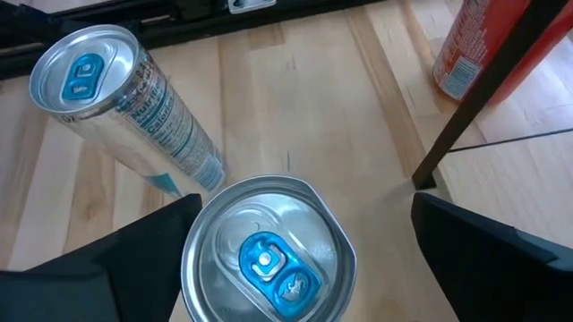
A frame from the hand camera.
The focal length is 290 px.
Operator: The red can seen at (488, 17) is the target. How far do I shift sideways and vertically to align?
Robot: 11.6 cm right, 7.6 cm up.
Operator: How much do the fingers need to go left or right to get in line with the silver can seen at (269, 259)?
Robot: 1.5 cm left.
Operator: Give the vertical distance between the gripper's pointing direction and the silver can seen at (269, 259) in the hand-mounted camera view.
Robot: 0.3 cm down.
Operator: how far ahead of the gripper tips is the red can seen at (488, 17) along its axis
Robot: Approximately 10.4 cm.
